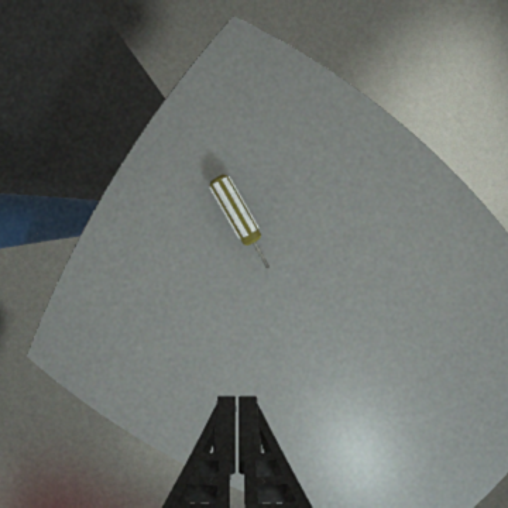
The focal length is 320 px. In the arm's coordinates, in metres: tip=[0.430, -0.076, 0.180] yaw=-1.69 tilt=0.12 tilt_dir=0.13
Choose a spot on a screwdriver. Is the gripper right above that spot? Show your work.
Screwdriver: pixel (236, 212)
Where the gripper would land: (243, 275)
Gap right in the picture ≈ -0.006 m
Gap up in the picture ≈ 0.067 m
Picture right, in the arm's axes = (cos(yaw), sin(yaw)) = (cos(-1.69), sin(-1.69)) = (-0.119, -0.993)
Picture up, in the arm's axes = (-sin(yaw), cos(yaw)) = (0.993, -0.119)
Move = gap right * picture right + gap up * picture up = -0.006 * (-0.119, -0.993) + 0.067 * (0.993, -0.119) = (0.067, -0.002) m
Target = tip + move = (0.430, -0.076) + (0.067, -0.002) = (0.497, -0.078) m
Length of the move = sqrt(0.067^2 + (-0.002)^2) = 0.067 m
Lined up (within 0.02 m)? 0.067 >= 0.02, so no
